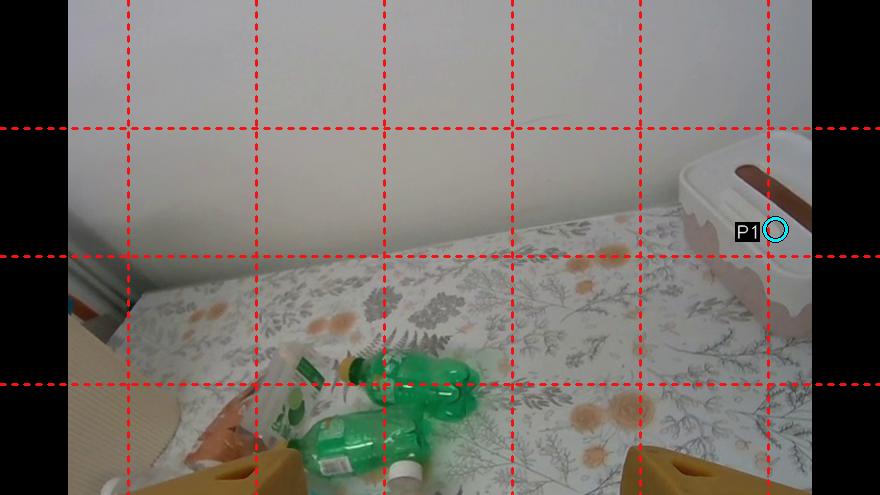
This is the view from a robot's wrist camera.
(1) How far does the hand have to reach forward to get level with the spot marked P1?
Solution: 325 millimetres
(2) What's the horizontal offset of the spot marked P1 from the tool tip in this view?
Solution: 267 millimetres to the right
